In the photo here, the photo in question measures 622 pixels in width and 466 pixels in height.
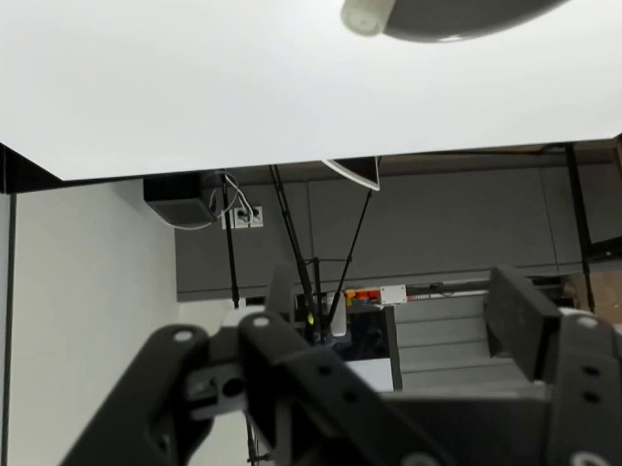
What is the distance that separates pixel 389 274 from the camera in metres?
2.970

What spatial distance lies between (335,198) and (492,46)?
262.3 centimetres

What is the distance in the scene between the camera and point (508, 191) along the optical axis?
121.11 inches

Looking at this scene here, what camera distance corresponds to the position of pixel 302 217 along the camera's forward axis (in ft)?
9.885

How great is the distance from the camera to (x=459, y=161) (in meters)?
3.058

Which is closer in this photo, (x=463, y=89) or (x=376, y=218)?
(x=463, y=89)

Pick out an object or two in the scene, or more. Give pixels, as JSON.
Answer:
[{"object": "dark cup", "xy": [459, 19]}]

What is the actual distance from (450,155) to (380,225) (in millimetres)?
627

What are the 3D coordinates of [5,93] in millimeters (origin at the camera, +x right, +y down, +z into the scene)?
(-279, -127, 432)

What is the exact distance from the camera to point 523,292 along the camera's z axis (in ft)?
0.462

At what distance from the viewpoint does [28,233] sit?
48.14 inches

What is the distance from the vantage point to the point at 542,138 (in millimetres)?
679

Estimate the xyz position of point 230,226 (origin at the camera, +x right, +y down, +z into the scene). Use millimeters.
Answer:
(-495, -38, 2914)

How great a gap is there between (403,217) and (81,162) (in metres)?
2.581

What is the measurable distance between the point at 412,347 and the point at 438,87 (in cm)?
301.1

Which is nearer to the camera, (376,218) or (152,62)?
(152,62)

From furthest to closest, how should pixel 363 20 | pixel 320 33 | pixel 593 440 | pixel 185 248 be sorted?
pixel 185 248, pixel 320 33, pixel 363 20, pixel 593 440

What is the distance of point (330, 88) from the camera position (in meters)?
0.476
